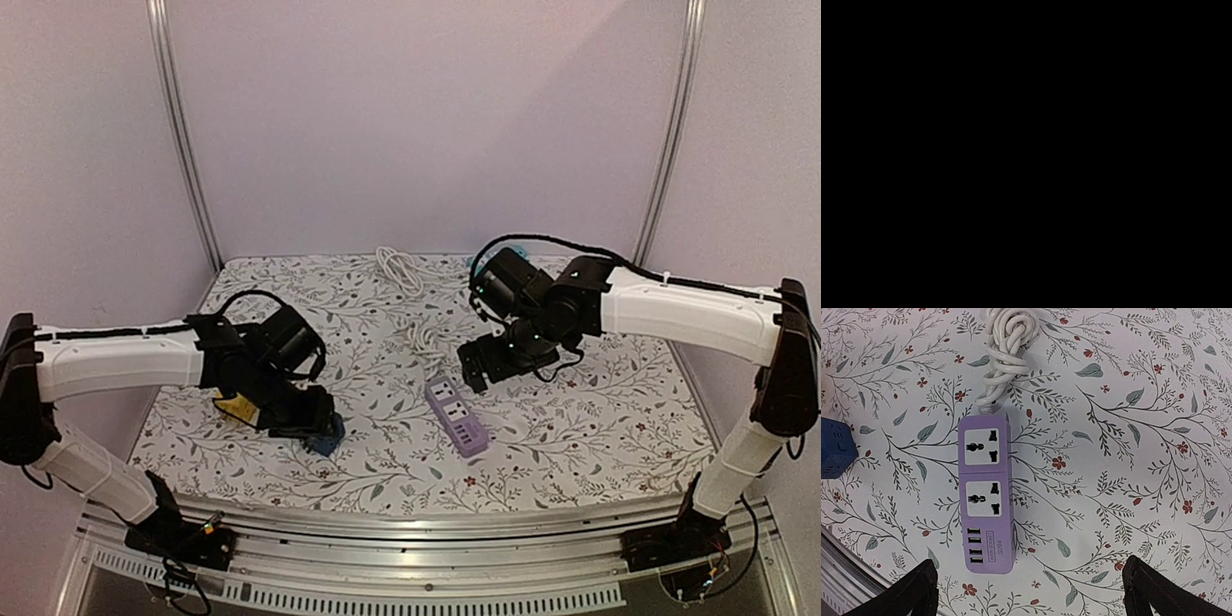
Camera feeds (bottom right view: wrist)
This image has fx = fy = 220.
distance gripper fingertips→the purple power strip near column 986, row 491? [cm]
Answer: Approximately 11.8 centimeters.
